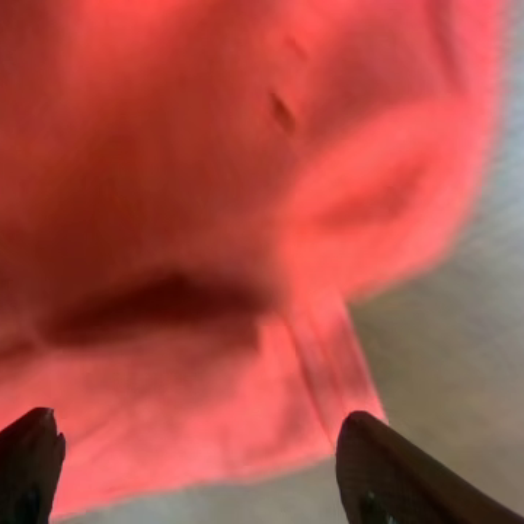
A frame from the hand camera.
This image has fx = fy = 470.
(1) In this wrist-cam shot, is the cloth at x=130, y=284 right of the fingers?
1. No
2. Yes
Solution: 1
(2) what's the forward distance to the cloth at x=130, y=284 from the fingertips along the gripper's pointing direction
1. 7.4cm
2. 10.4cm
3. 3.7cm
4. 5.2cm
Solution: 3
